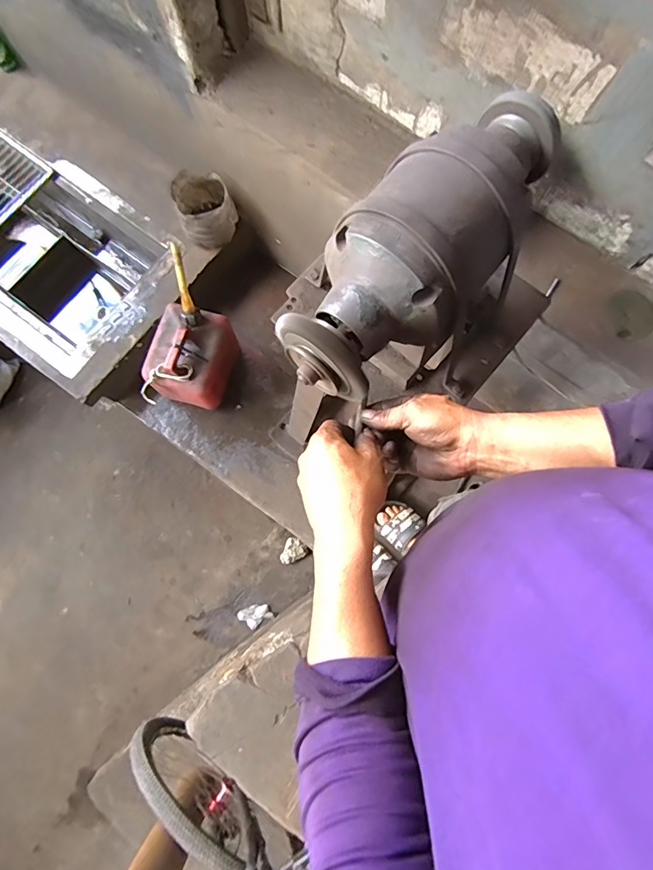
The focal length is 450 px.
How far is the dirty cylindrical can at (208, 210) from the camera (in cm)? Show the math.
Edge pixels: (211, 173), (211, 250)
Real size: about 22.4 cm
Apparent size = 250 - 173 = 77 px
Depth = focal length * real size / apparent size = 450 * 22.4 / 77 = 130.9 cm
